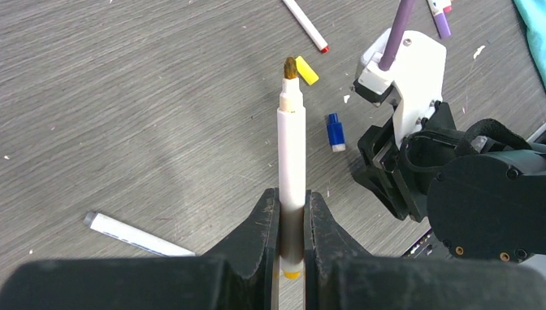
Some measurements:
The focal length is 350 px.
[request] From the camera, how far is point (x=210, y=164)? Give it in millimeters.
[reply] 325 millimeters.
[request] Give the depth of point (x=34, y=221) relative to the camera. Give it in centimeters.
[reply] 27.5 centimeters.
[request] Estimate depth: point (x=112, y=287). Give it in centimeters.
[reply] 3.3 centimeters.
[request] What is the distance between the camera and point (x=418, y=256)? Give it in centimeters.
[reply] 40.8 centimeters.
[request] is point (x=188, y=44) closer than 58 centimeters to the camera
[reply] Yes.
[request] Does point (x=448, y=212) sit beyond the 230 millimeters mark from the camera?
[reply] No.
